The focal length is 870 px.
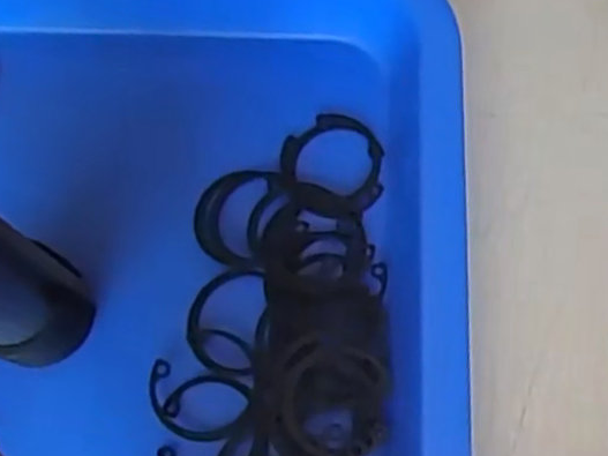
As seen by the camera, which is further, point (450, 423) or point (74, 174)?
point (74, 174)

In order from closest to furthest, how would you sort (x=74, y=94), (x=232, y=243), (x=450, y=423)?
1. (x=450, y=423)
2. (x=232, y=243)
3. (x=74, y=94)

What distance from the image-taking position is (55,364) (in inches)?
11.48

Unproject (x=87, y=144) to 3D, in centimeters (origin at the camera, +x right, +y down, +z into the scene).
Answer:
(-7.9, -3.1, 32.6)

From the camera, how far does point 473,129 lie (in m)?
0.317

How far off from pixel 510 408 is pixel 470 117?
0.107 metres

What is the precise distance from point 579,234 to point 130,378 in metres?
0.164

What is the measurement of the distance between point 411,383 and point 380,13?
129mm

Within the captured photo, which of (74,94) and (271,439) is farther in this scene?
(74,94)

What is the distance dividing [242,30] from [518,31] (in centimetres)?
10.7

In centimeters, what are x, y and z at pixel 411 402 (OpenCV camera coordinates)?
(3.4, 5.6, 27.6)

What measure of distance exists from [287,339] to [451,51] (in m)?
0.112

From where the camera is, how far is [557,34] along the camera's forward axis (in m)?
0.331

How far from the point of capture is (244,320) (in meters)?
0.294

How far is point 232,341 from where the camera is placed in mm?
292

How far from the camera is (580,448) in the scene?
0.286 meters

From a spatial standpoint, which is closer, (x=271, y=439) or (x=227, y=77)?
(x=271, y=439)

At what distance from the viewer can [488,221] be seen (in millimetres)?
308

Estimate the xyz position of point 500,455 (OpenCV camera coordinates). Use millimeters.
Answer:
(64, 75, 281)

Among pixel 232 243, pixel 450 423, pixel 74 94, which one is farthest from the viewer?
pixel 74 94

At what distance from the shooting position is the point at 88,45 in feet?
1.099

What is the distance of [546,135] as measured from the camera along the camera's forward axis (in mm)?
314

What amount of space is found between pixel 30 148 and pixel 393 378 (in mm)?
157
